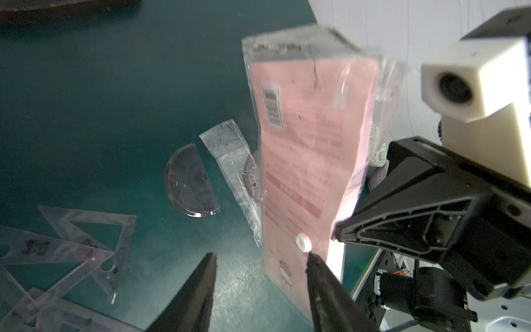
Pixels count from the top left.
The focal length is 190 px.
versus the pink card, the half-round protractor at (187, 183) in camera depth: farther
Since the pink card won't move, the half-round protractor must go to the right in the image to meet it.
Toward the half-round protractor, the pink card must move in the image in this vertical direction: down.
